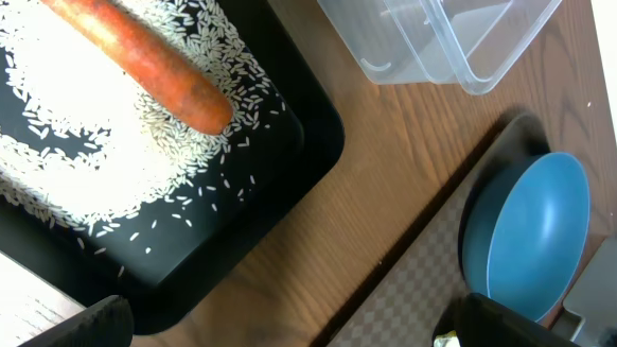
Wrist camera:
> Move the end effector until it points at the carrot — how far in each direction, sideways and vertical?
Left by 7.5 cm; up by 5.3 cm
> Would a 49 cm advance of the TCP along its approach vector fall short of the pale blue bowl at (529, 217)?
Nope
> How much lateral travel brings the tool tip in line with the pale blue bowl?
Right by 29.2 cm
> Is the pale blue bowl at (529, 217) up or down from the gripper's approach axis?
Down
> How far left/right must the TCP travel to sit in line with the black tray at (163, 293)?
Left by 8.6 cm
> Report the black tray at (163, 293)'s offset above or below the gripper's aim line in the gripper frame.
Down by 8.7 cm
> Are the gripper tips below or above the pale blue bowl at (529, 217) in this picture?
Below
